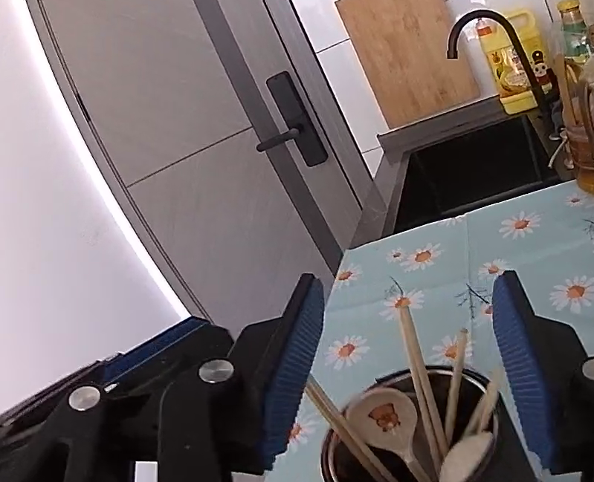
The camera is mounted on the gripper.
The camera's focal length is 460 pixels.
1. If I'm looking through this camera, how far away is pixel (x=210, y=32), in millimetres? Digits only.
1196
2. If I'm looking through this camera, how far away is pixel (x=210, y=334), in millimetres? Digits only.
165
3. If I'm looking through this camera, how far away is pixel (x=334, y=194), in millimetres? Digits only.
1348
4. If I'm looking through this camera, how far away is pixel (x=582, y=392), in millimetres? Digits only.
73
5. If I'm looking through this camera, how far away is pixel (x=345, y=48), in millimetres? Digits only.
1093
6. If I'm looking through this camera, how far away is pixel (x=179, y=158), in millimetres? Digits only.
1453
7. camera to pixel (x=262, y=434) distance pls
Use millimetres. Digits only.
84
